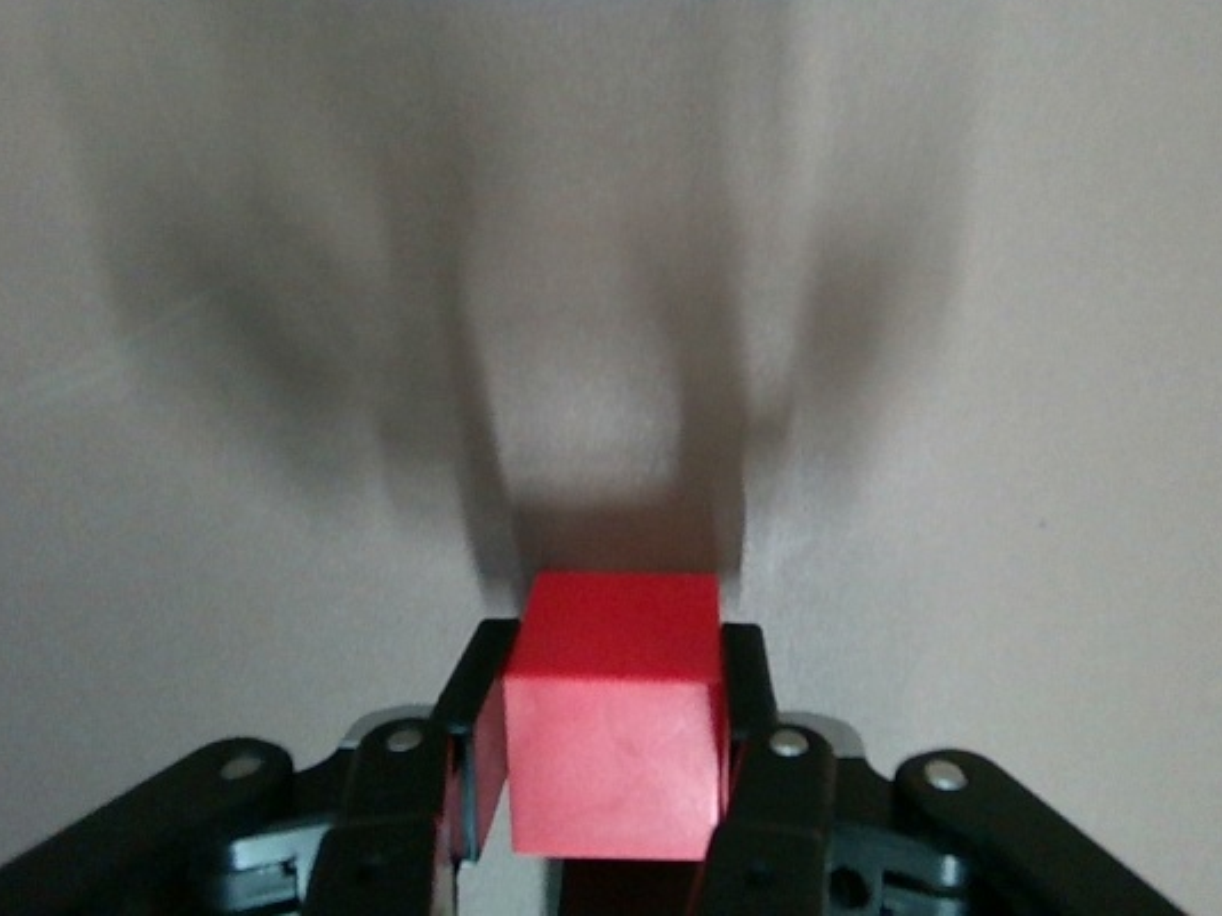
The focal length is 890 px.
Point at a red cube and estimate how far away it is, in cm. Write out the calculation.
Location: (613, 677)
Opposite edges: (615, 574), (615, 857)
Span in the image = 857 − 574 = 283 px
Actual span ≈ 4.7 cm
Depth = focal length × actual span / span in the image = 890 × 4.7 / 283 = 14.8 cm
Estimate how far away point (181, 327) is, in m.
0.150
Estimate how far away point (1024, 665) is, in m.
0.180
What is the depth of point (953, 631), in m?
0.177
